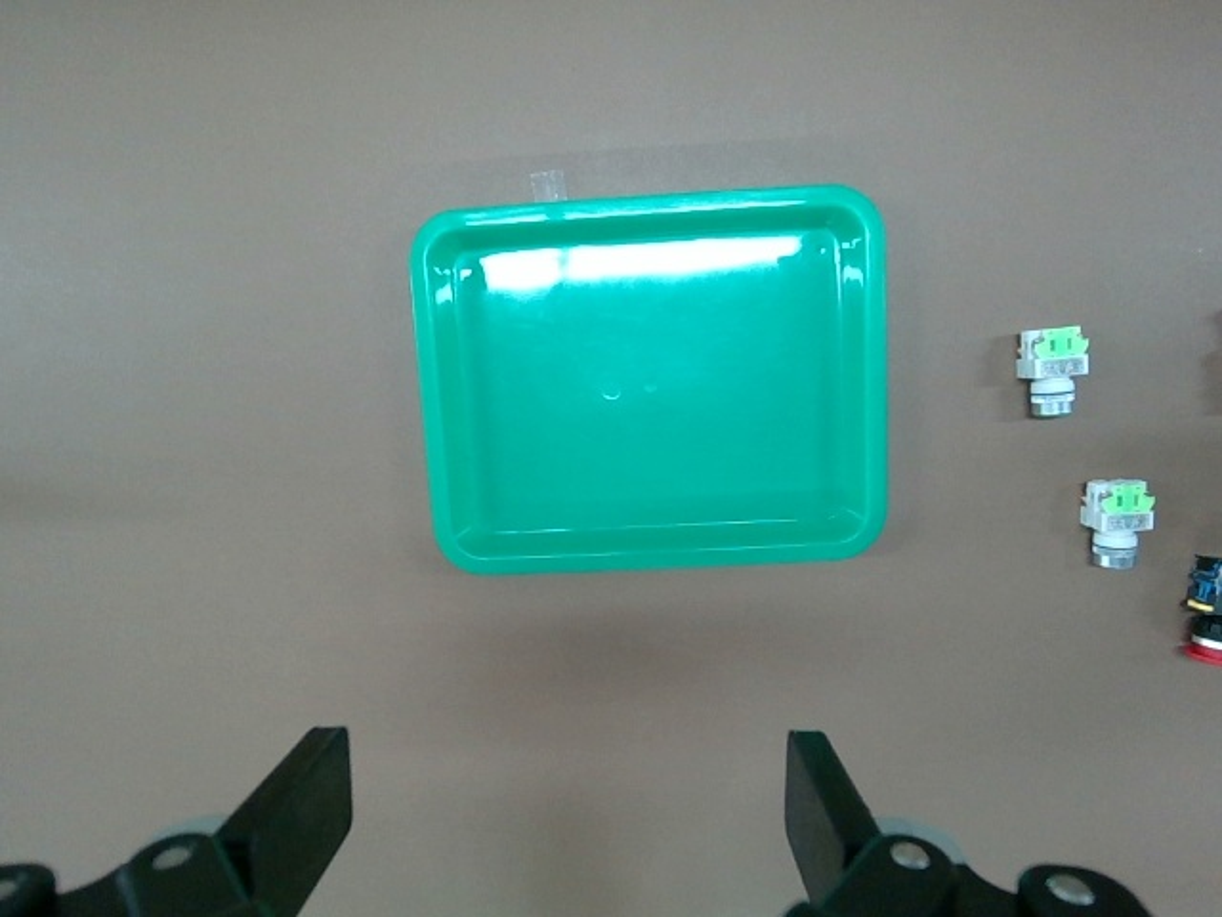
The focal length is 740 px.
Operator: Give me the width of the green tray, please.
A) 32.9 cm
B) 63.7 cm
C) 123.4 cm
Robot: A) 32.9 cm
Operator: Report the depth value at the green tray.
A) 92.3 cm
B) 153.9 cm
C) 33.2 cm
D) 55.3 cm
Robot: D) 55.3 cm
